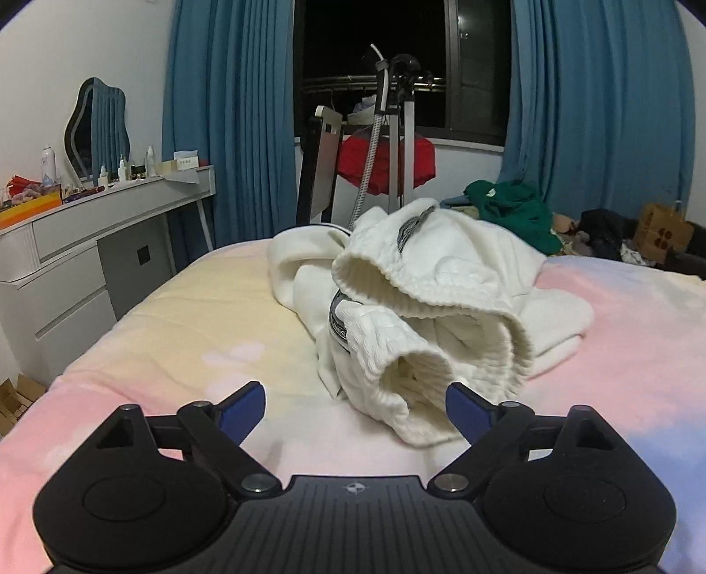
* **depth of the white dresser located at [79, 256] (cm):** 84
* **the green garment located at [511, 207] or the white garment located at [423, 309] farther away:** green garment
* **depth reading for the garment steamer located at [397, 132] (cm):** 114
* **Euclidean distance the bed stand blue curtains located at [229, 123] to the garment steamer located at [397, 132] (cm):** 102
* **viewer distance to the red cloth located at [383, 163] (cm):** 124
* **3D distance between the red cloth located at [383, 163] and the green garment located at [511, 207] (cm):** 55
